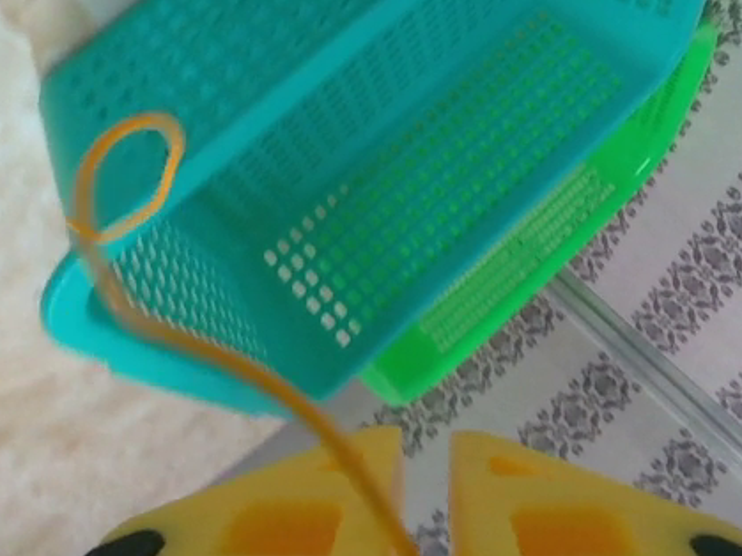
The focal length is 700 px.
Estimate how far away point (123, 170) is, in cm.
21.4
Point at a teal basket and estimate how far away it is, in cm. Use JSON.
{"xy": [388, 61], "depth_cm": 41.4}
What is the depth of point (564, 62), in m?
0.46
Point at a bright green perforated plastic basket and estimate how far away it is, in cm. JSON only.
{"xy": [553, 232], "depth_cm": 70.0}
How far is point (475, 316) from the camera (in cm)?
67.7
